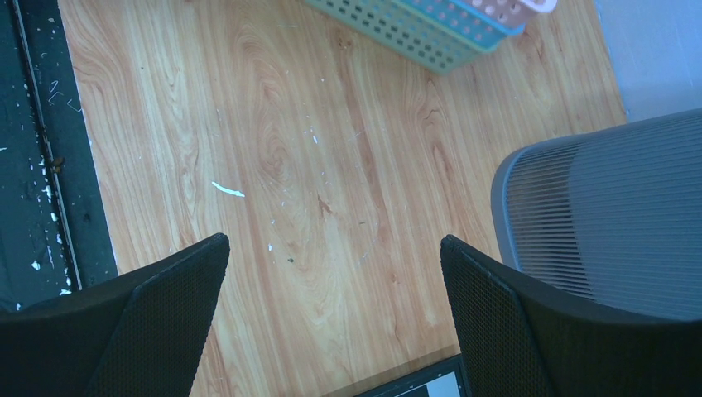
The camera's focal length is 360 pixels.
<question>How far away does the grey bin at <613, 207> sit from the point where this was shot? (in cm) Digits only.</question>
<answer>32.3</answer>
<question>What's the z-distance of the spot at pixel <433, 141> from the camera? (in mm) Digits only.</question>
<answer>436</answer>
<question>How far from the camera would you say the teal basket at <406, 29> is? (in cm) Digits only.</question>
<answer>39.8</answer>
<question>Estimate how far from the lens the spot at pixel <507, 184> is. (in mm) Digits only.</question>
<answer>441</answer>
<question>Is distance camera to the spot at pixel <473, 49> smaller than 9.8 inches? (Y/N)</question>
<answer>N.</answer>
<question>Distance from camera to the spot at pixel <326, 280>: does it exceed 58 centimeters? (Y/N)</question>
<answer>N.</answer>
